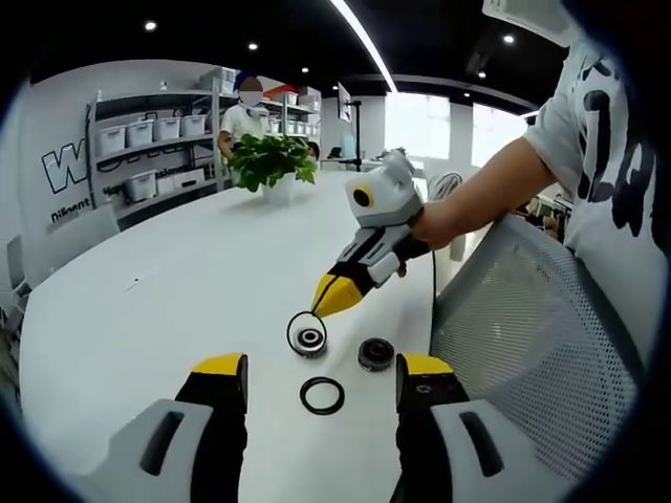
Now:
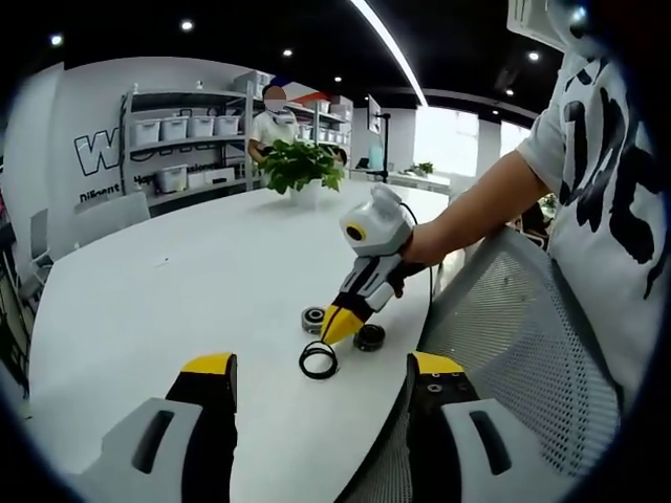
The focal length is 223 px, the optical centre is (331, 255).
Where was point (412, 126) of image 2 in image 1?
[382, 112]
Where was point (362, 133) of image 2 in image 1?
[332, 122]
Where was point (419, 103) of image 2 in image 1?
[389, 89]
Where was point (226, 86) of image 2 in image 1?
[192, 85]
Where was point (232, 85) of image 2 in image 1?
[197, 83]
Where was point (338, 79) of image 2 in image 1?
[305, 69]
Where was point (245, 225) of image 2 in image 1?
[218, 230]
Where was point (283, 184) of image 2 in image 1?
[255, 182]
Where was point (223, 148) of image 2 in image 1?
[191, 149]
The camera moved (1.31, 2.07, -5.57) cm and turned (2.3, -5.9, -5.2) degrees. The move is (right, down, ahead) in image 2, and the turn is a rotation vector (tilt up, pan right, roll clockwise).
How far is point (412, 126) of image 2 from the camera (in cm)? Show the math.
In image 1: (382, 112)
Lens distortion: too large to triangulate
Depth: about 462.8 cm
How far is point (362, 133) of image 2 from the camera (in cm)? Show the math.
In image 1: (332, 122)
Lens distortion: too large to triangulate
Depth: about 503.8 cm
